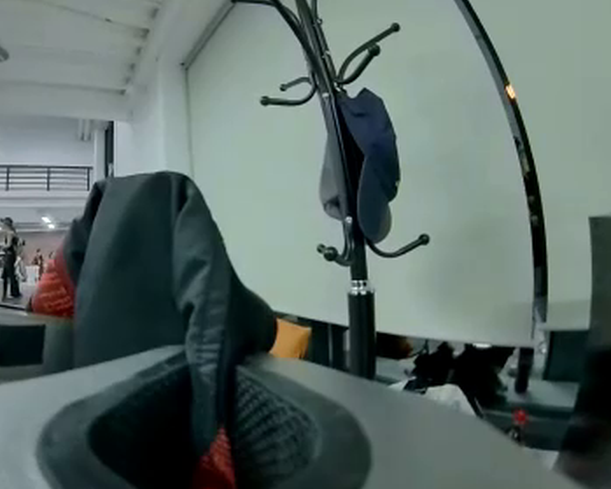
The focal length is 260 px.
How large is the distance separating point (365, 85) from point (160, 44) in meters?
1.75

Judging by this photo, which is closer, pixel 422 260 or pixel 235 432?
pixel 235 432

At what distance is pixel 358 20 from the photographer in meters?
0.80

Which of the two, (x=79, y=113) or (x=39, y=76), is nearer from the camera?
(x=39, y=76)

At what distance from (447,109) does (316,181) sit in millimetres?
516

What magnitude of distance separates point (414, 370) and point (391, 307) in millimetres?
461

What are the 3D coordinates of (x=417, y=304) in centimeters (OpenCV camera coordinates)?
(33.6, 17.6, 81.4)

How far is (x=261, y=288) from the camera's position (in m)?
1.31

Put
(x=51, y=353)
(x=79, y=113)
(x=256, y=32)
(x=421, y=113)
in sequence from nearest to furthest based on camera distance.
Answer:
1. (x=51, y=353)
2. (x=421, y=113)
3. (x=256, y=32)
4. (x=79, y=113)

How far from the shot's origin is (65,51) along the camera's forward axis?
1296 mm

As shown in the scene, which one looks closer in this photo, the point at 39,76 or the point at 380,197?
the point at 380,197

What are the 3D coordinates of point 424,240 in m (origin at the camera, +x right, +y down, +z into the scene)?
(0.224, -0.004, 0.514)

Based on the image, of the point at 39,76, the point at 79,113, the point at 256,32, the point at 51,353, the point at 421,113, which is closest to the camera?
the point at 51,353

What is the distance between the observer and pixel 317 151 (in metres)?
1.01

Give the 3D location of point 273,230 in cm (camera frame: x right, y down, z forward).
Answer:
(-14.1, -6.3, 121.9)

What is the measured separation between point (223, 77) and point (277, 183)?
0.87 meters

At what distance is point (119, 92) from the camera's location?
2.16 metres

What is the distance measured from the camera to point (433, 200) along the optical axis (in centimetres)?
76.3

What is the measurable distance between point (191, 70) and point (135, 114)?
1.05 m

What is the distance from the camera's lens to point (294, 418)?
0.07 metres

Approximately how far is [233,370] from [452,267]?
0.78 meters

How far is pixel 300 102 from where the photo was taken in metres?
0.51

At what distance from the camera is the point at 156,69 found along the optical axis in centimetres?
164.1
